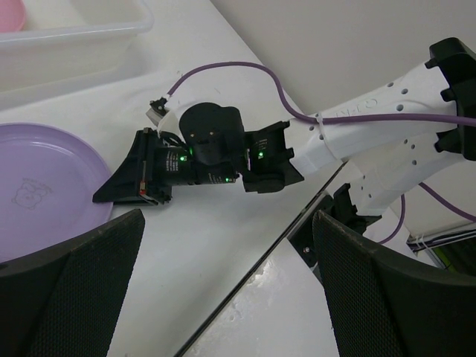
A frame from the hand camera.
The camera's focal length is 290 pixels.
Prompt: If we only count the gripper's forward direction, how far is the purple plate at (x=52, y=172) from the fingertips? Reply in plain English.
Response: 18.5 cm or so.

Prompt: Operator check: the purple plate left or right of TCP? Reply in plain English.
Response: That's left.

